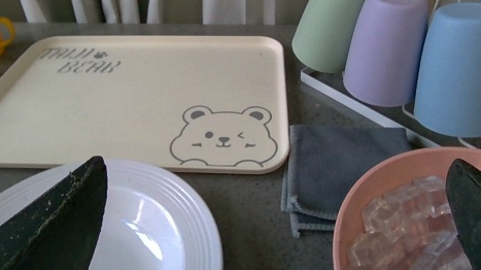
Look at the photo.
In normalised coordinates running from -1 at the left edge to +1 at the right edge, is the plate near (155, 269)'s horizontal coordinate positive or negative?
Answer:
negative
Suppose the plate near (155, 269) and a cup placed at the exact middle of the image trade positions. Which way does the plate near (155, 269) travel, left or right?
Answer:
right
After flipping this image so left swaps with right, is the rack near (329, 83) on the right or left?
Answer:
left
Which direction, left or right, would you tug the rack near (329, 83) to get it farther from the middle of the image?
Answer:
right
